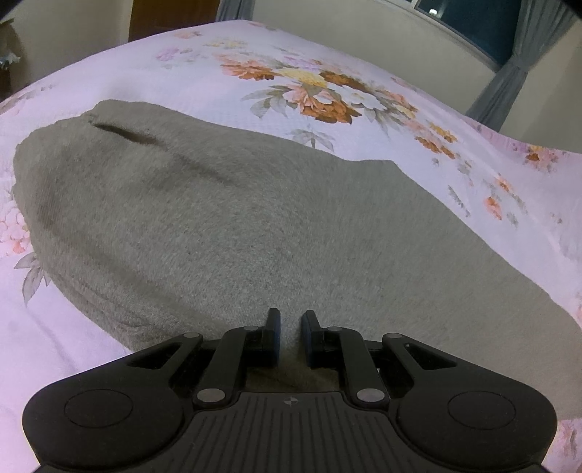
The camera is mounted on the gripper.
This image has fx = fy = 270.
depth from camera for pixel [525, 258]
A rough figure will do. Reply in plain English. 341 mm.
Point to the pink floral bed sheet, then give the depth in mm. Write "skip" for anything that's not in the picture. [321, 65], 590 mm
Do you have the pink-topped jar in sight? no
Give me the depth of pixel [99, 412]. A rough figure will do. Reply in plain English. Estimated at 44 mm.
